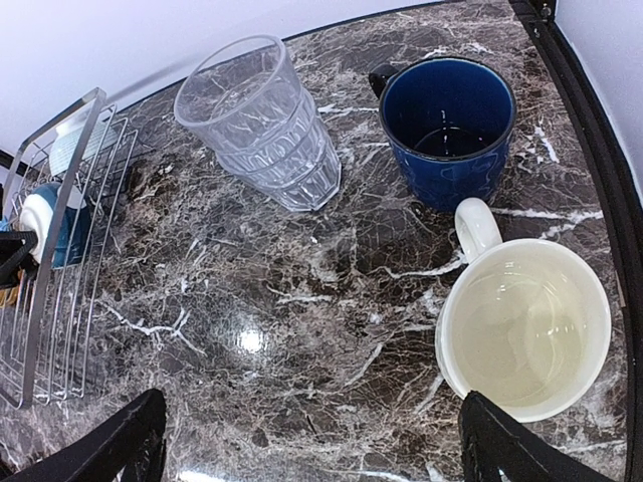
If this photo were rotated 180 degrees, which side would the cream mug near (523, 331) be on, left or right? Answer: left
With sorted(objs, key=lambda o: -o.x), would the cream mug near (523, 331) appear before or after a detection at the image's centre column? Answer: before
